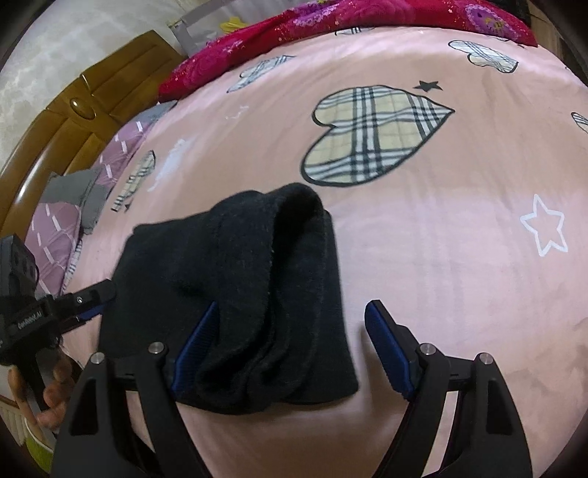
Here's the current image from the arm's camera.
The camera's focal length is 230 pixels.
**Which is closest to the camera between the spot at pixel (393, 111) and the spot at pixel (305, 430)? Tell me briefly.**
Looks like the spot at pixel (305, 430).

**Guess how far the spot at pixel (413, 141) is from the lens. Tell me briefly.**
18.7 centimeters from the camera.

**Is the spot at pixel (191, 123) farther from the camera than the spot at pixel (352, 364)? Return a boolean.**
true

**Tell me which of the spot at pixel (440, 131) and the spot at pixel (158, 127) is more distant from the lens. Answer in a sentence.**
The spot at pixel (158, 127) sits farther back.

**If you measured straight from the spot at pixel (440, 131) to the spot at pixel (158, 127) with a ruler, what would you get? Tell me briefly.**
Around 79.4 centimeters.

